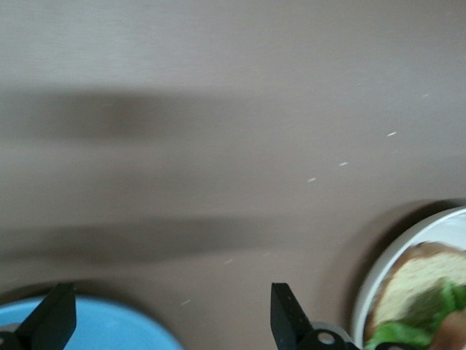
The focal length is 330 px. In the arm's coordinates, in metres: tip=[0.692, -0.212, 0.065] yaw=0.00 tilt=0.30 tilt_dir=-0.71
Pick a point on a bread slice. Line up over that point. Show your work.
Bread slice: at (427, 263)
Where the gripper would land: (156, 225)
Offset right in the picture ~ 0.222 m
Offset up in the picture ~ -0.055 m
Picture right, in the arm's axes = (cos(yaw), sin(yaw)) = (cos(0.00), sin(0.00)) = (1.000, 0.000)
Picture up, in the arm's axes = (-sin(yaw), cos(yaw)) = (0.000, 1.000)
Move = offset right * picture right + offset up * picture up = 0.222 * (1.000, 0.000) + (-0.055) * (0.000, 1.000) = (0.222, -0.055) m
Target = tip + move = (0.692, -0.212) + (0.222, -0.055) = (0.914, -0.267) m
Distance to move = sqrt(0.222**2 + (-0.055)**2) = 0.229 m
Lined up already (within 0.02 m)? 0.229 >= 0.02, so no
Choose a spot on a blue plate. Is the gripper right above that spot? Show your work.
Blue plate: at (113, 335)
Where the gripper would land: (156, 225)
Offset right in the picture ~ -0.037 m
Offset up in the picture ~ -0.076 m
Picture right, in the arm's axes = (cos(yaw), sin(yaw)) = (cos(0.00), sin(0.00)) = (1.000, 0.000)
Picture up, in the arm's axes = (-sin(yaw), cos(yaw)) = (0.000, 1.000)
Move = offset right * picture right + offset up * picture up = -0.037 * (1.000, 0.000) + (-0.076) * (0.000, 1.000) = (-0.037, -0.076) m
Target = tip + move = (0.692, -0.212) + (-0.037, -0.076) = (0.655, -0.288) m
Distance to move = sqrt((-0.037)**2 + (-0.076)**2) = 0.085 m
Lined up (within 0.02 m)? 0.085 >= 0.02, so no
